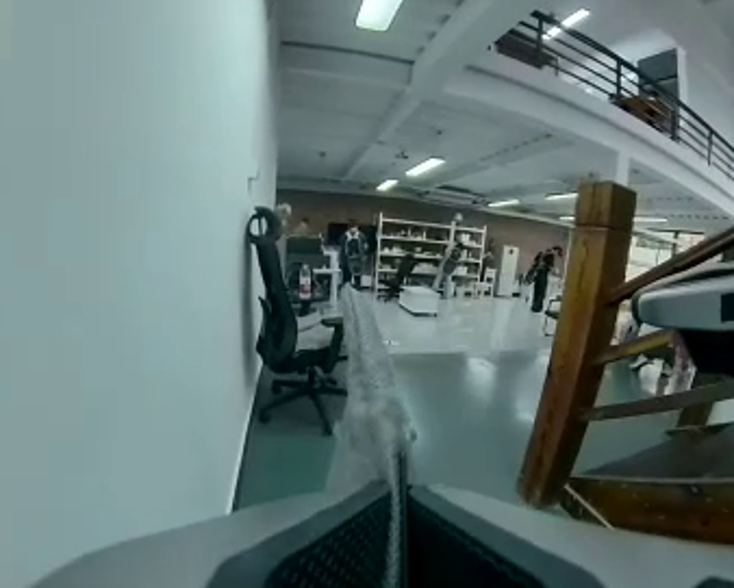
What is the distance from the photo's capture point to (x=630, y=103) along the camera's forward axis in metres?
3.215

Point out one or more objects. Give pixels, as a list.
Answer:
- bag [374, 385]

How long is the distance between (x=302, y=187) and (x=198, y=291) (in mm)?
4385

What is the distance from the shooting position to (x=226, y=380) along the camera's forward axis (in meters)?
1.156

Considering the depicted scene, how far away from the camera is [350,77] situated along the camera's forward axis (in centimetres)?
249.1

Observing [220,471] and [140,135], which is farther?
[220,471]

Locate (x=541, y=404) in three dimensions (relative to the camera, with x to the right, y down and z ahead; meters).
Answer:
(0.695, 0.434, 1.139)

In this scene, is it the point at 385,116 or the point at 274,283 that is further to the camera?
the point at 385,116

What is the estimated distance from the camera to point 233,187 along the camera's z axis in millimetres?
1239

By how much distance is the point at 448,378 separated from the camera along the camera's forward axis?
2534 millimetres

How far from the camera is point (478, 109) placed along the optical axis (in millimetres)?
2812

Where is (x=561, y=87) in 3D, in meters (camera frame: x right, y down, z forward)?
(1.835, -2.072, 2.630)

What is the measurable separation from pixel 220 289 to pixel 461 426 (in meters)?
1.541

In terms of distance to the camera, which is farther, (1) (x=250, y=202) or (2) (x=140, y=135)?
(1) (x=250, y=202)

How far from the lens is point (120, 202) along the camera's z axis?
1.341 feet

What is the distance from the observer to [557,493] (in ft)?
3.590

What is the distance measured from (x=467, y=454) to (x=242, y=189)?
67.79 inches

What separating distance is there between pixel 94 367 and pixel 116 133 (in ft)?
1.015
